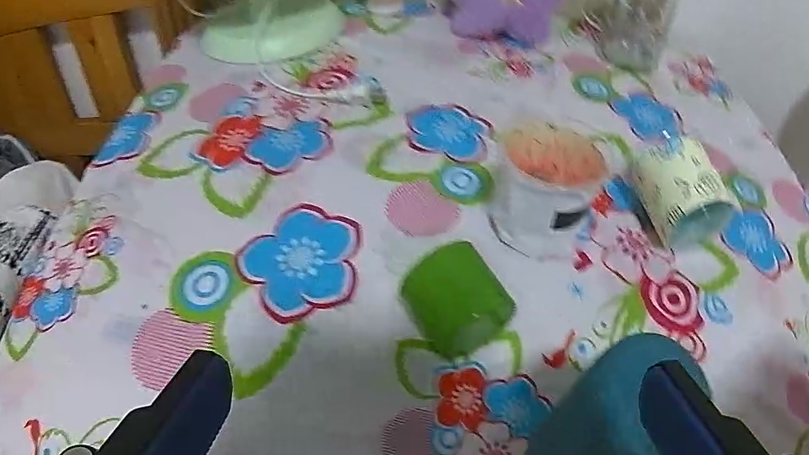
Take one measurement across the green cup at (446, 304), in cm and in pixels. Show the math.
Physical size ≈ 5.2 cm
Opposite edges: (416, 324), (495, 274)
Size in the image = √((495 − 416)² + (324 − 274)²) = 93 px
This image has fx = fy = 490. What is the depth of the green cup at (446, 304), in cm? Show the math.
Distance from the camera = focal length × physical size ÷ size in the image = 490 × 5.2 ÷ 93 = 27.4 cm
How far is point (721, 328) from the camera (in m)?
0.301
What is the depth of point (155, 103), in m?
0.437
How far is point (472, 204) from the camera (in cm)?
36.8
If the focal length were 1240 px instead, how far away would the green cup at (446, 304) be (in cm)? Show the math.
Distance from the camera = focal length × physical size ÷ size in the image = 1240 × 5.2 ÷ 93 = 69.3 cm
